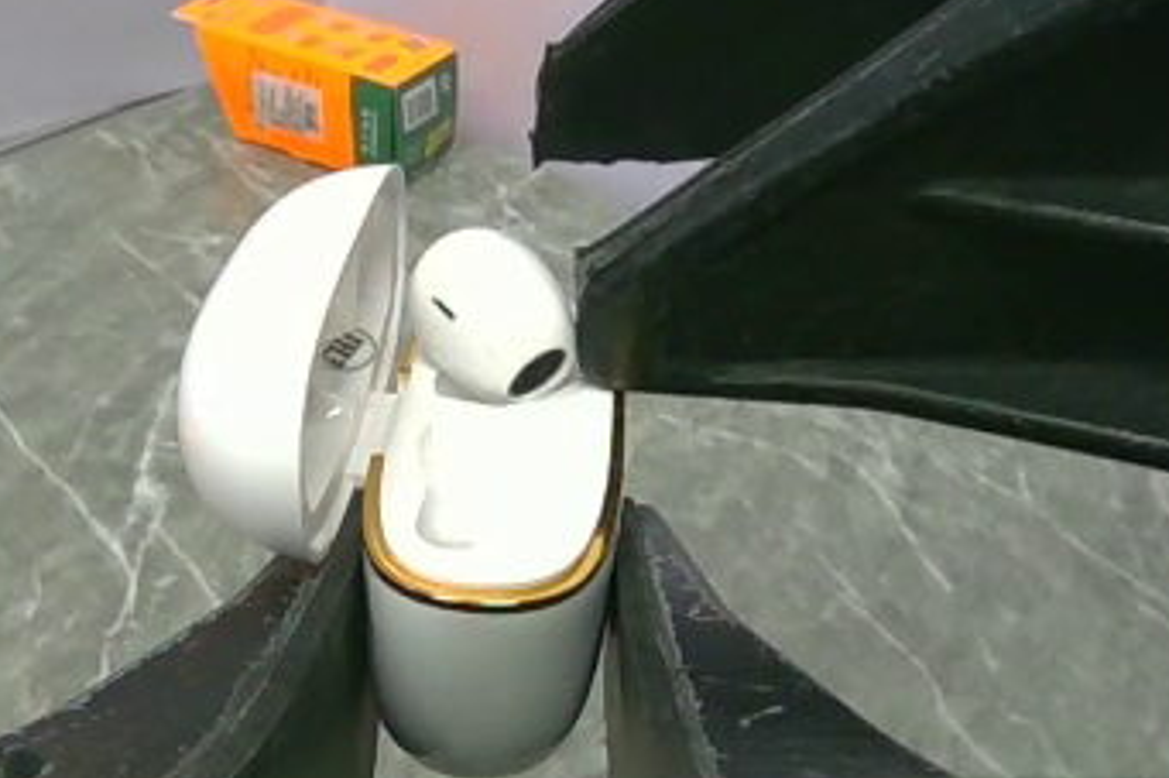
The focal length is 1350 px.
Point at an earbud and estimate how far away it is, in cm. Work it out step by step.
Pixel: (488, 310)
Opposite edges: (461, 231), (517, 400)
Apparent size = sqrt((517 - 461)^2 + (400 - 231)^2) = 178 px
Actual size ≈ 1.8 cm
Depth = focal length * actual size / apparent size = 1350 * 1.8 / 178 = 13.7 cm
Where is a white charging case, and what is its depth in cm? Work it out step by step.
Pixel: (306, 412)
Opposite edges: (223, 274), (595, 658)
Apparent size = sqrt((595 - 223)^2 + (658 - 274)^2) = 535 px
Actual size ≈ 4.8 cm
Depth = focal length * actual size / apparent size = 1350 * 4.8 / 535 = 12.1 cm
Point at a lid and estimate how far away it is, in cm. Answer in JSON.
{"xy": [293, 344], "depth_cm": 11.4}
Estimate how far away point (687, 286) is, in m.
0.13
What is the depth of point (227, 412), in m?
0.11
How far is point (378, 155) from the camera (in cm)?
78.3
